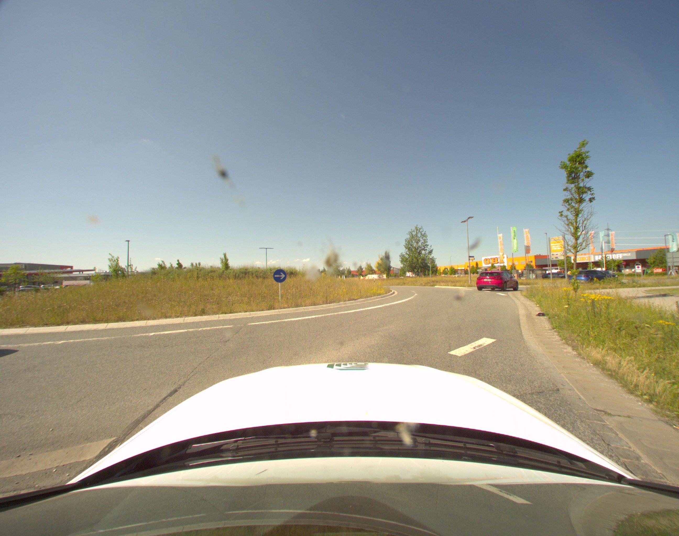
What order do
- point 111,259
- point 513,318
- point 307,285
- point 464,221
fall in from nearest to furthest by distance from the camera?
point 513,318 → point 307,285 → point 464,221 → point 111,259

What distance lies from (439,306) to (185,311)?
9.51 meters

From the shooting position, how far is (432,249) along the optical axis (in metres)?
50.2

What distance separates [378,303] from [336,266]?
207 feet

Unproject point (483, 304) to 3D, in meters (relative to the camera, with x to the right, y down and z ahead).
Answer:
(5.67, 1.53, 10.33)

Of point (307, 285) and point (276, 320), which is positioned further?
point (307, 285)

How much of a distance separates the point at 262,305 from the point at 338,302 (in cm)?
320

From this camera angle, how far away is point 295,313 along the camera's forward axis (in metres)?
9.13

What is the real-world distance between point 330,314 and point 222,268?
1314 cm

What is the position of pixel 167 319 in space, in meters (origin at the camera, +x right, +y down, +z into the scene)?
(-5.60, 1.66, 8.05)

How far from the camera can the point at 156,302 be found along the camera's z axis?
1075 cm

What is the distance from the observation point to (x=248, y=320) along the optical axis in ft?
26.1

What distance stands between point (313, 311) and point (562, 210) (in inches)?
432

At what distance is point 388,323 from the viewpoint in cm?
705

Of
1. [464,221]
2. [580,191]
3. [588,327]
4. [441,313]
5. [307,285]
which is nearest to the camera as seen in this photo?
[588,327]

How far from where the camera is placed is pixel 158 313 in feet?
30.7

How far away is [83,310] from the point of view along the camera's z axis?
9.84 metres

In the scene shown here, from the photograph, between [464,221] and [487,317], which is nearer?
[487,317]

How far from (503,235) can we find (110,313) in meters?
49.1

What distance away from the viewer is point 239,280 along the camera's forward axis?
45.7 feet

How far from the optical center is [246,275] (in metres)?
16.0

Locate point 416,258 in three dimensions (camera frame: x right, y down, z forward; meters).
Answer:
(14.16, -1.45, 49.56)
